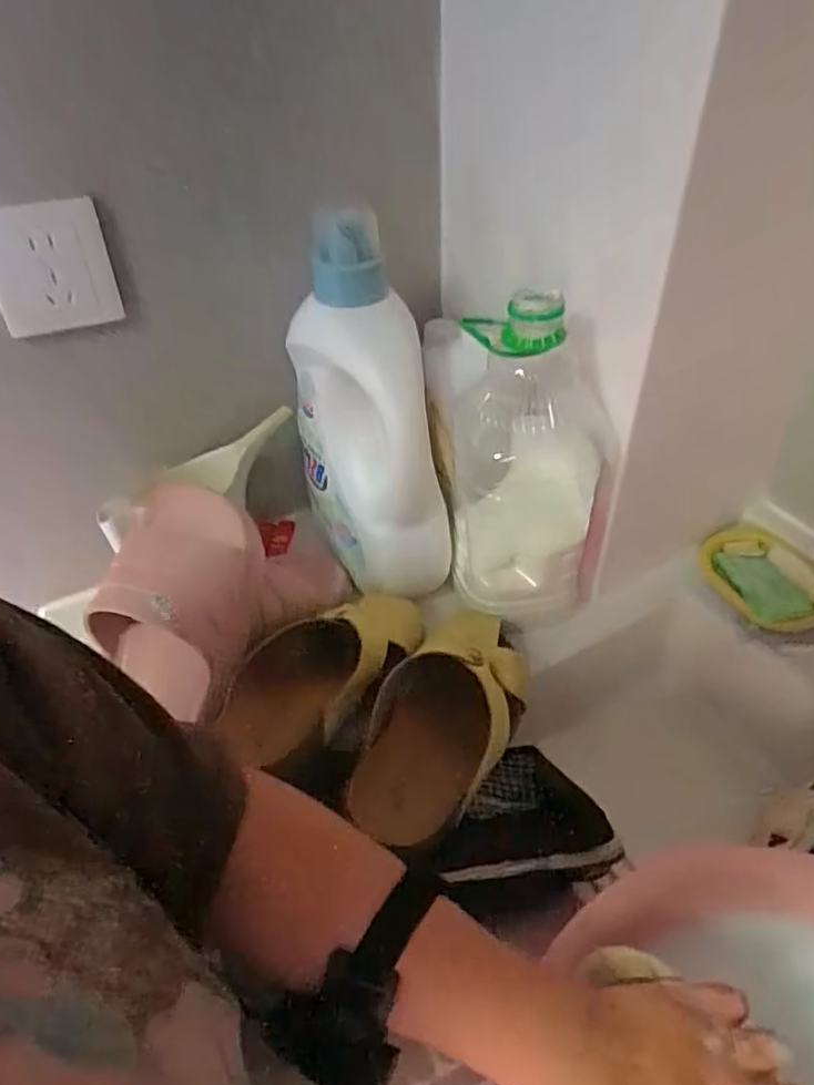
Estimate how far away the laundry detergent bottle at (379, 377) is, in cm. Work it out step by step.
Edges: (330, 209), (392, 594)
True span ≈ 34.0 cm
Span in pixels = √((392 − 330)² + (594 − 209)²) = 390 px
Focal length ≈ 700 px
Depth = focal length × true span ÷ span in pixels = 700 × 34.0 ÷ 390 = 61.0 cm
